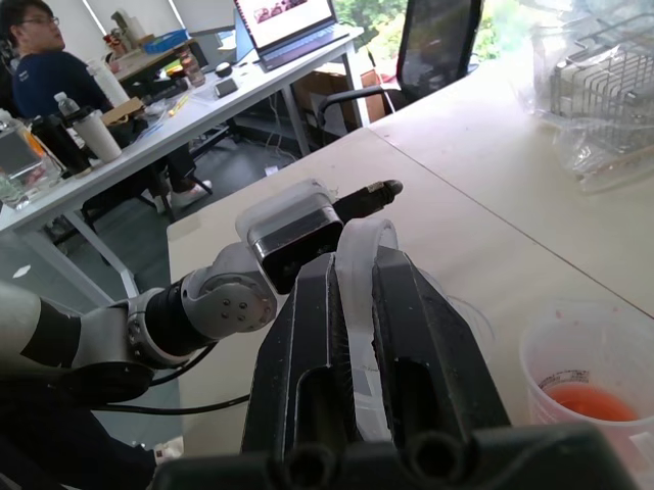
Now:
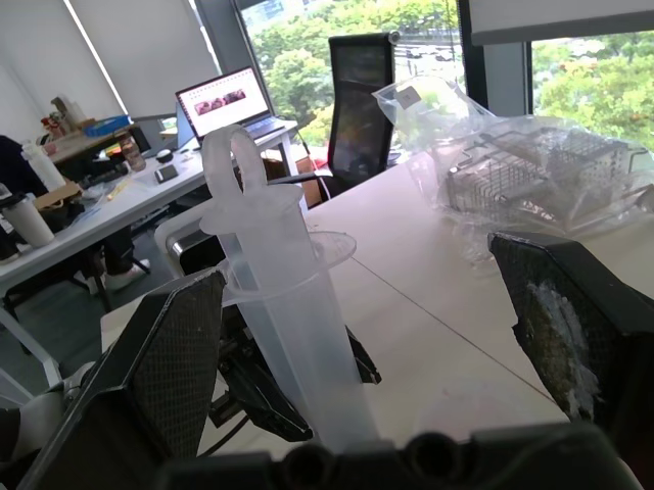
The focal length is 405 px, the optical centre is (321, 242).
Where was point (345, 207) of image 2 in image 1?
[420, 116]
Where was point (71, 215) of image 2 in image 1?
[135, 131]
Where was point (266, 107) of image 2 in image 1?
[329, 13]
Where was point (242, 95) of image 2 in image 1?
[303, 0]
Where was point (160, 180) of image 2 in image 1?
[219, 95]
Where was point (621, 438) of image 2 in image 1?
out of view
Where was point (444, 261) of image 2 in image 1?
[539, 175]
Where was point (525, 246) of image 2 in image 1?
on the gripper
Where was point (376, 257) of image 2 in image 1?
[457, 170]
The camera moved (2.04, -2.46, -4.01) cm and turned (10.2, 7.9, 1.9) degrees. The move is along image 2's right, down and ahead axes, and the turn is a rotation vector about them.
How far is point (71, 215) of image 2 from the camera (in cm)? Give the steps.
In image 1: (135, 131)
Lens distortion: small
Without the rotation = (135, 131) rotated by (-10.2, -7.9, -1.9) degrees = (67, 208)
Shift in y = 208 - 215 = -7 px, too small to triangulate
Depth ≈ 136.6 cm
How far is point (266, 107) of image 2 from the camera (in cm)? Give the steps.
In image 1: (329, 13)
Lens distortion: small
Without the rotation = (329, 13) rotated by (-10.2, -7.9, -1.9) degrees = (268, 100)
Shift in y = 100 - 107 = -7 px, too small to triangulate
Depth ≈ 175.2 cm
